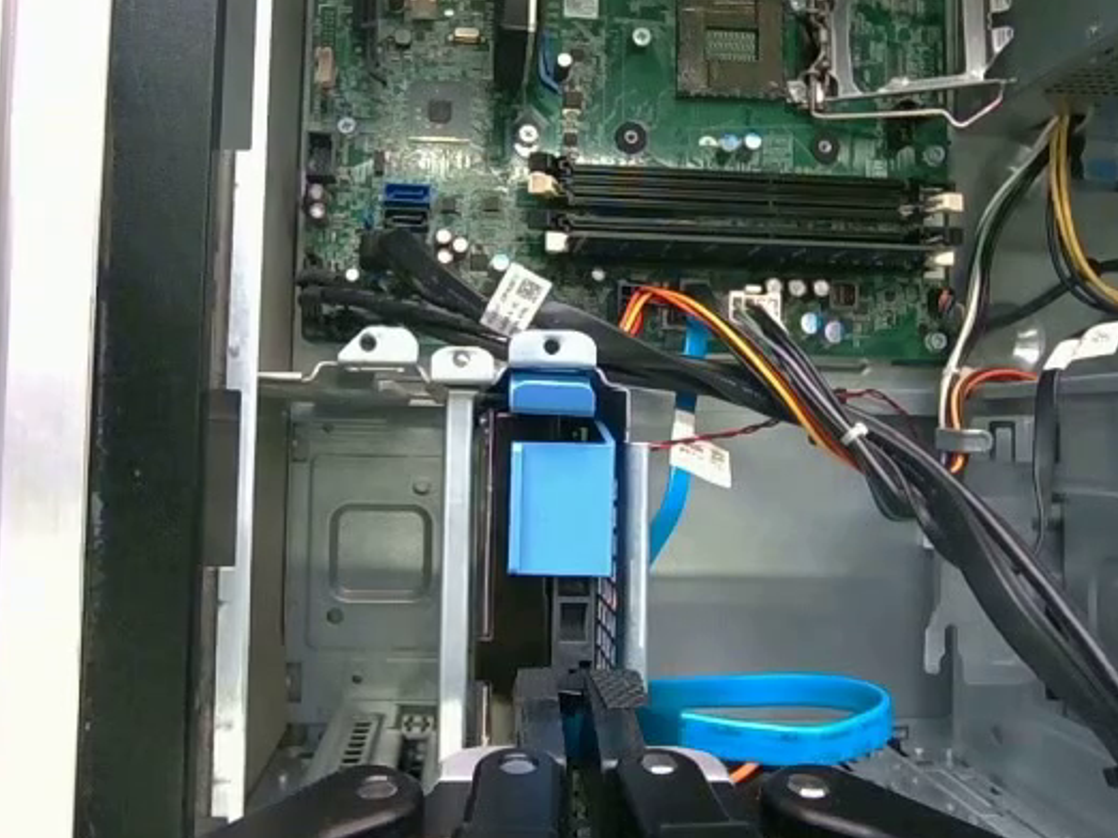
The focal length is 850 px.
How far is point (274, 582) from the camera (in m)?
0.289
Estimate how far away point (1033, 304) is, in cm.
33.1
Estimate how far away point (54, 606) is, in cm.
30.9
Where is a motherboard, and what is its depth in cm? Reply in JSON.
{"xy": [569, 52], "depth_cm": 31.7}
